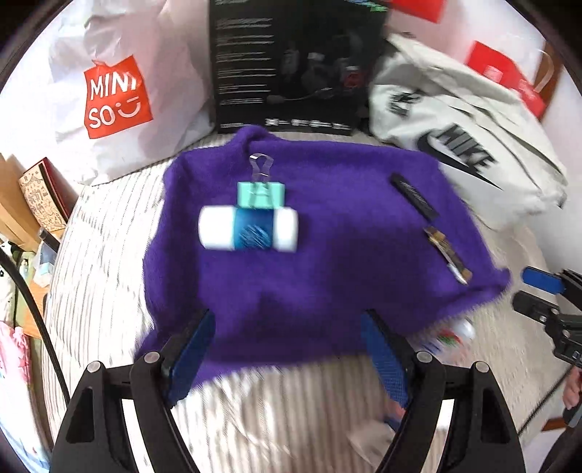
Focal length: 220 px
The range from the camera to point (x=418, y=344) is 16.5 cm.
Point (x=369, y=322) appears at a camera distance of 10.2 cm.
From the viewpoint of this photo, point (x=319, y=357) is 15.5 cm away.
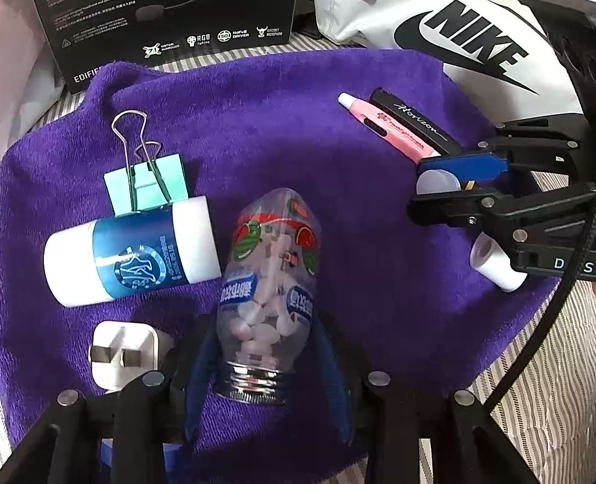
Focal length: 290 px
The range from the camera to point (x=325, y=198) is 16.0 cm.
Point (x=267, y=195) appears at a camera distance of 11.8 cm.
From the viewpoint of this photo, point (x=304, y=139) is 17.6 cm away.
